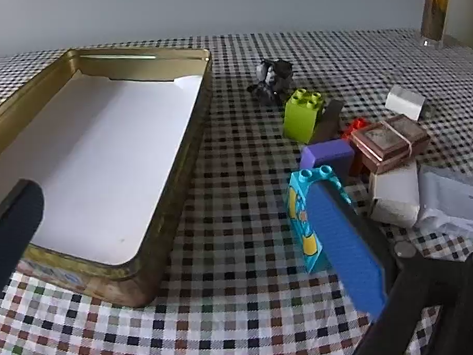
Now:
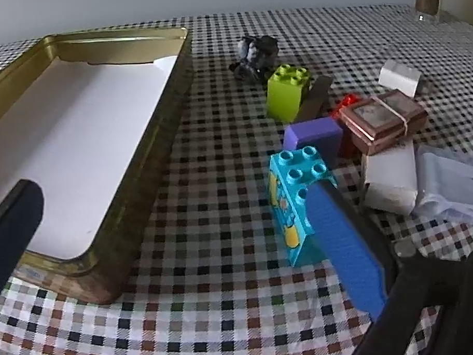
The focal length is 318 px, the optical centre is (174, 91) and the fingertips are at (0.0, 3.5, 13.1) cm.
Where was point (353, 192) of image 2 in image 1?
[362, 207]
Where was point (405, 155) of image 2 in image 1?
[409, 174]
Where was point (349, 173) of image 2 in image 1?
[358, 190]
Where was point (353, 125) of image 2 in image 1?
[364, 147]
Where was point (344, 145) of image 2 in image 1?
[354, 164]
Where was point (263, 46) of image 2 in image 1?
[280, 70]
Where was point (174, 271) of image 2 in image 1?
[203, 276]
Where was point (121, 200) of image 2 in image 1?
[161, 211]
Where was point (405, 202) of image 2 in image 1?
[408, 216]
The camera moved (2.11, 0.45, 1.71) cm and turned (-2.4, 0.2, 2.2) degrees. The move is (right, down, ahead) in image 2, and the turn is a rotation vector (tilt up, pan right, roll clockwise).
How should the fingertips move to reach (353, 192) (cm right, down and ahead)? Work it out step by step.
Match in image 1: (362, 207)
Lens distortion: too large to triangulate
Depth by eye ~ 18.6 cm
Right of the camera ~ 12.3 cm
Down from the camera ~ 6.9 cm
From the fingertips = (right, down, depth) - fingertips = (12.3, 6.9, 18.6) - (0.0, 3.5, 13.1) = (12.3, 3.4, 5.5) cm
Between the fingers? no
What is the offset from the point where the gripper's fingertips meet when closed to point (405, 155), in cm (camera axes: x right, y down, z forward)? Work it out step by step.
Match in image 1: (409, 174)
Lens distortion: too large to triangulate
Depth by eye ~ 17.3 cm
Right of the camera ~ 15.9 cm
Down from the camera ~ 4.4 cm
From the fingertips = (right, down, depth) - fingertips = (15.9, 4.4, 17.3) - (0.0, 3.5, 13.1) = (15.9, 0.9, 4.2) cm
Between the fingers? no
